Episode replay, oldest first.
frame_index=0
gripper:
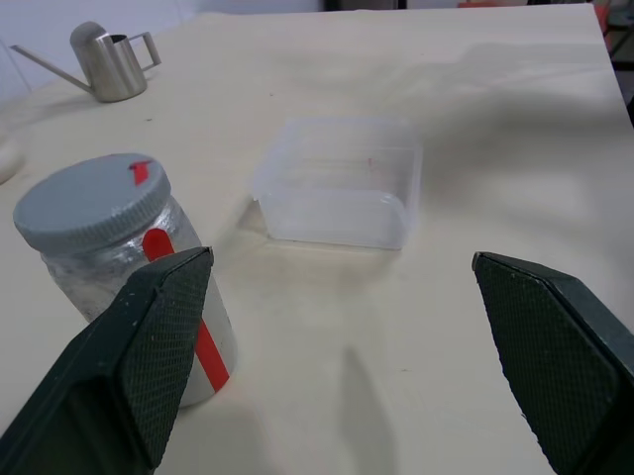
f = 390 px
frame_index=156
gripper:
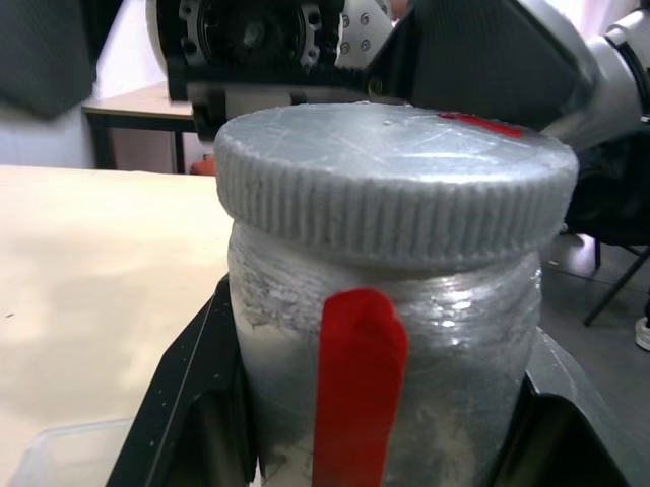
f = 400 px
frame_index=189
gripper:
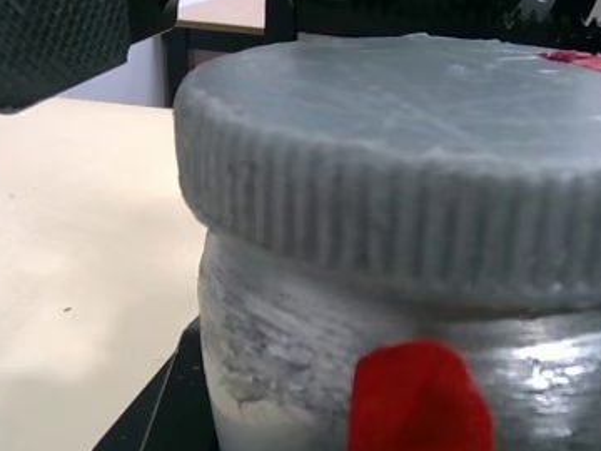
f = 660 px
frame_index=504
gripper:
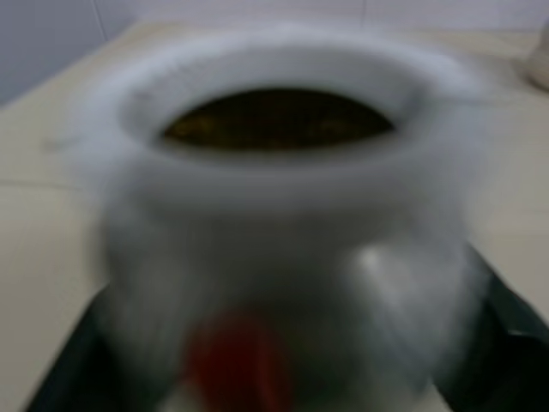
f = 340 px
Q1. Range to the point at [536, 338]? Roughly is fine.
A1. Close to 6 cm.

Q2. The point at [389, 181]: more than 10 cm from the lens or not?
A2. No

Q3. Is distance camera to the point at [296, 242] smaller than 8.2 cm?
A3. Yes

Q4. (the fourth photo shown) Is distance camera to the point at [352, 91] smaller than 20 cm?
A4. Yes

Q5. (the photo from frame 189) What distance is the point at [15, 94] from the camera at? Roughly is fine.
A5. It's roughly 8 cm from the lens.

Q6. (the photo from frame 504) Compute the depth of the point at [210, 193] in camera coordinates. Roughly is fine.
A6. The depth is 6 cm.

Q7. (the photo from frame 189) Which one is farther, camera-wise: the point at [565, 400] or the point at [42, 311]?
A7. I'd go with the point at [42, 311].

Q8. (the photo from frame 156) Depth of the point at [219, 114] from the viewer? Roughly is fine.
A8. About 13 cm from the camera.

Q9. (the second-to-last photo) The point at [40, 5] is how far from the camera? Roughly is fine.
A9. Approximately 8 cm.

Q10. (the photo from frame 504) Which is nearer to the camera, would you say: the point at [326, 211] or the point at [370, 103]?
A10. That would be the point at [326, 211].

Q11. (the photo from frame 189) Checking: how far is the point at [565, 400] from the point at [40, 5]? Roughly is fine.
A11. Looks like 7 cm.

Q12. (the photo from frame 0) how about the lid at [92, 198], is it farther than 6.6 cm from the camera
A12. Yes

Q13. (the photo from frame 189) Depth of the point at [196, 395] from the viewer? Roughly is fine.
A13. Roughly 7 cm.

